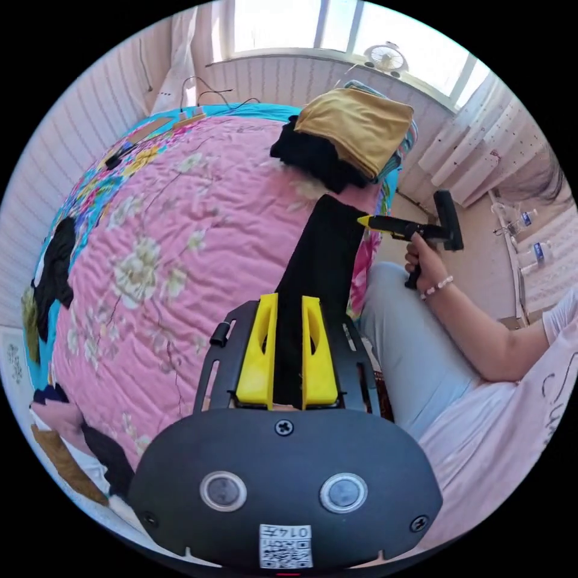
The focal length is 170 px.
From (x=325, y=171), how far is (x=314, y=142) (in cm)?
8.0

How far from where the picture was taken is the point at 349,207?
373 millimetres

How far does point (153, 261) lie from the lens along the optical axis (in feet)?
1.084

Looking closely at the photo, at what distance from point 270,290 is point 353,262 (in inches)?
7.49

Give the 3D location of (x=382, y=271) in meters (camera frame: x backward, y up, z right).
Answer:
(-0.399, 0.061, 0.235)

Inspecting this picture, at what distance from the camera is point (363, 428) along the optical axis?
0.044 meters

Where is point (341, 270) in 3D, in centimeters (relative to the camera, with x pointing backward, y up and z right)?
(-34.9, 5.4, 10.6)

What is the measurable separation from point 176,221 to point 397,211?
1625 millimetres

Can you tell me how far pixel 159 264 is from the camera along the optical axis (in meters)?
0.329

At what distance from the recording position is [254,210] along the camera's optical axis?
0.369 metres

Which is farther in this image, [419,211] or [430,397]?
[419,211]

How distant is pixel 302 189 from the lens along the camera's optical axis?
0.396 meters

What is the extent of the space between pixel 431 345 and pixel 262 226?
44.8cm

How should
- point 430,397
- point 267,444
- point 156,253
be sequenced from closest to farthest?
point 267,444
point 430,397
point 156,253

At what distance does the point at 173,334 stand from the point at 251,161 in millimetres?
524

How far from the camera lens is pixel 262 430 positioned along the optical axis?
45 mm

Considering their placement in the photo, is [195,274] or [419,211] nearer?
[195,274]

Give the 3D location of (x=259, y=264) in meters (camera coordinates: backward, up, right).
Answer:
(-0.339, 0.063, -0.064)

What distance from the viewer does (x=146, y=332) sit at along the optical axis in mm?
296

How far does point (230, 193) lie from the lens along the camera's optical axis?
382 millimetres

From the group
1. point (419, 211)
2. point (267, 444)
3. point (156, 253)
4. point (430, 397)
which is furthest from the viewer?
point (419, 211)

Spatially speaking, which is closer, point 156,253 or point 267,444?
point 267,444

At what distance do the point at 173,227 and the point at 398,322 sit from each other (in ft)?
1.923
